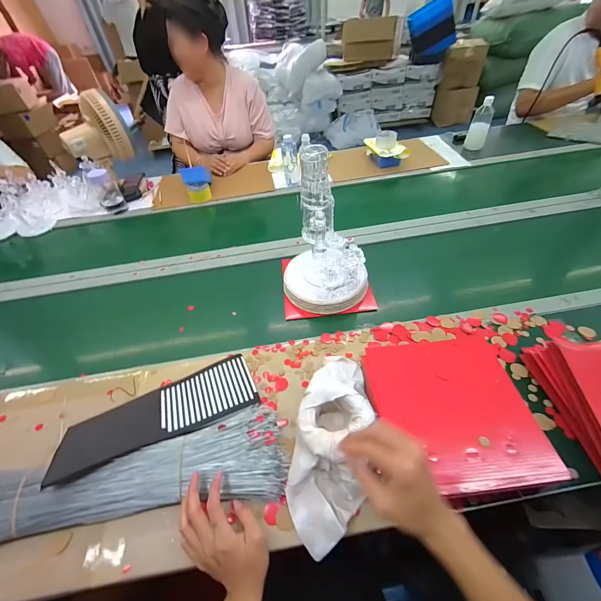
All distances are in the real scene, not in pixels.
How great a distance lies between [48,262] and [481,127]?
189.4cm

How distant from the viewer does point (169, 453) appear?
44.6 centimetres

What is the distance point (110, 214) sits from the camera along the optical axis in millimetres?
1103

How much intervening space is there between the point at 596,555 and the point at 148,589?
0.92 meters

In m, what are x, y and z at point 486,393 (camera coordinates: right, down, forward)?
(0.297, 0.149, 0.454)

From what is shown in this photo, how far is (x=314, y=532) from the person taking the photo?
39.6cm

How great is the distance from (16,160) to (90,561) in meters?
1.69

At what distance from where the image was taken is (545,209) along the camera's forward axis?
891mm

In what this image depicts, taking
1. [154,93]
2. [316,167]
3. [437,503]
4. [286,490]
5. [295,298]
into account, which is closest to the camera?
[437,503]

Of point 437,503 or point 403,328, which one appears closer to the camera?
point 437,503

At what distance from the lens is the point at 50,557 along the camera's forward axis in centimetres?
39.9

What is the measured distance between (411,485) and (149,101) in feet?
7.35

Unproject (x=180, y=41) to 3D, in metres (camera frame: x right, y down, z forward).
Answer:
(-0.473, -1.022, 1.122)

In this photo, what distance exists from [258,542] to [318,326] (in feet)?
1.77

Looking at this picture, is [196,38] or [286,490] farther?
[196,38]

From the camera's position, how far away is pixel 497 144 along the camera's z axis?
1.66 metres

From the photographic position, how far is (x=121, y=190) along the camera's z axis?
1104 mm

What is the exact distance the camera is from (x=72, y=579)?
0.39 m

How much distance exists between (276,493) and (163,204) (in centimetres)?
107.5

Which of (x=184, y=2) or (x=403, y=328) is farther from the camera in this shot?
(x=184, y=2)

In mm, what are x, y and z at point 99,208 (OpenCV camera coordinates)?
(-778, -354, 1100)

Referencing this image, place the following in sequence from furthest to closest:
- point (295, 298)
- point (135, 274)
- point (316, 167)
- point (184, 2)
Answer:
point (184, 2), point (135, 274), point (295, 298), point (316, 167)

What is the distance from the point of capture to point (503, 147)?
1636 millimetres
